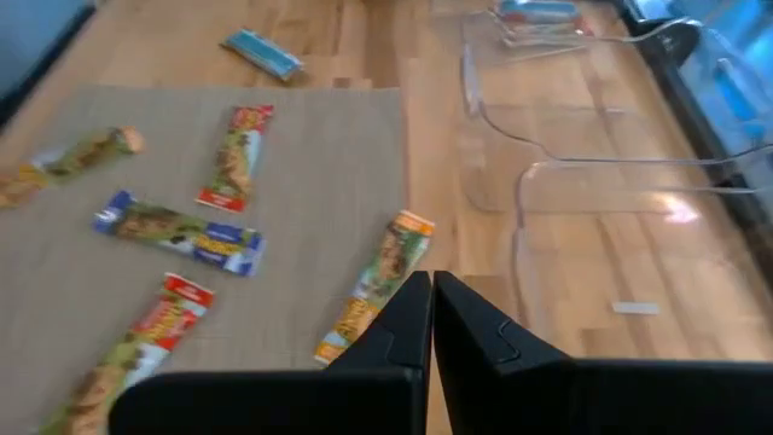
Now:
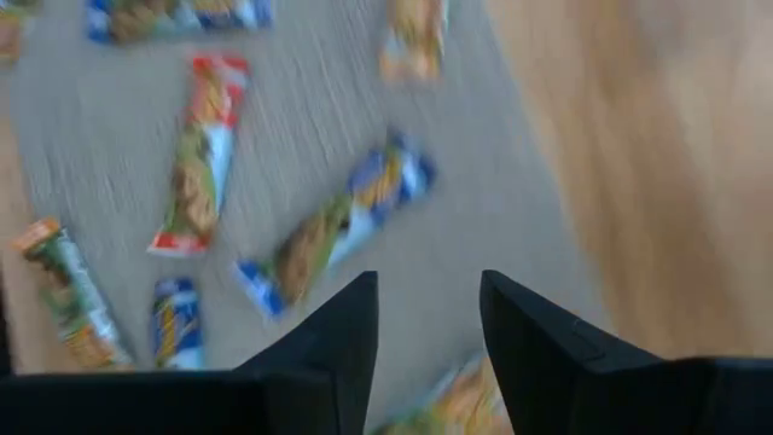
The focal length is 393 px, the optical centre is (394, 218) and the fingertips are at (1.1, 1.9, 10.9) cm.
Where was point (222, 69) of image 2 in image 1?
[189, 295]
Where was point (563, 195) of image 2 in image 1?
out of view
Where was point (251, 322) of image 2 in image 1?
out of view
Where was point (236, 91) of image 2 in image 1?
[190, 318]
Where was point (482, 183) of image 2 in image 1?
out of view
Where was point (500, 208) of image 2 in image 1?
out of view
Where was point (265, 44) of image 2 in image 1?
[238, 287]
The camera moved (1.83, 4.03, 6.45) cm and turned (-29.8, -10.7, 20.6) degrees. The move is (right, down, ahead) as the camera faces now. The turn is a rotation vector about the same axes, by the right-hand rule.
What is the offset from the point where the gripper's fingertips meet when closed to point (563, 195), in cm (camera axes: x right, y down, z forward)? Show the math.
Same point in image 1: out of view, so can't triangulate
Depth ≈ 22.0 cm
Right of the camera = (x - centre x) * depth / focal length = (563 - 394) * 22.0 / 393 = 9.5 cm
Down from the camera = (y - centre y) * depth / focal length = (195 - 218) * 22.0 / 393 = -1.3 cm
Offset = (right, down, depth) - fingertips = (9.5, -1.3, 22.0) - (1.1, 1.9, 10.9) = (8.4, -3.2, 11.1) cm
Between the fingers? no
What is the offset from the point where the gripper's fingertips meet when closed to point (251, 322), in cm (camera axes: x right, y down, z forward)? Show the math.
Same point in image 1: out of view, so can't triangulate
Depth ≈ 26.0 cm
Right of the camera = (x - centre x) * depth / focal length = (251 - 394) * 26.0 / 393 = -9.5 cm
Down from the camera = (y - centre y) * depth / focal length = (322 - 218) * 26.0 / 393 = 6.9 cm
Offset = (right, down, depth) - fingertips = (-9.5, 6.9, 26.0) - (1.1, 1.9, 10.9) = (-10.6, 5.0, 15.1) cm
Between the fingers? no
